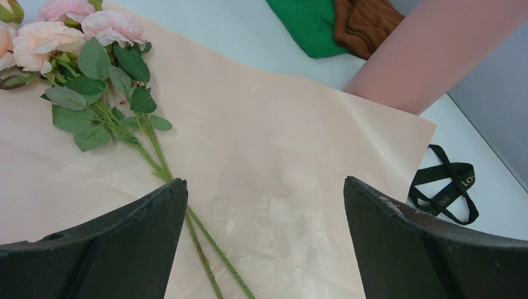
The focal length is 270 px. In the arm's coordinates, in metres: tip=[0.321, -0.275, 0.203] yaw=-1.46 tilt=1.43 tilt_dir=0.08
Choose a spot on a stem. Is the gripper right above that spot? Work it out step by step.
Stem: pixel (220, 252)
Where the gripper would land: (223, 250)
Offset right in the picture ~ -0.003 m
Offset up in the picture ~ -0.004 m
Picture right, in the arm's axes = (cos(yaw), sin(yaw)) = (cos(-1.46), sin(-1.46)) = (0.111, -0.994)
Picture up, in the arm's axes = (-sin(yaw), cos(yaw)) = (0.994, 0.111)
Move = offset right * picture right + offset up * picture up = -0.003 * (0.111, -0.994) + (-0.004) * (0.994, 0.111) = (-0.004, 0.003) m
Goal = tip + move = (0.321, -0.275) + (-0.004, 0.003) = (0.317, -0.272) m
Distance to move = sqrt((-0.004)**2 + 0.003**2) = 0.005 m
Lined up (within 0.02 m)? 0.005 < 0.02, so yes
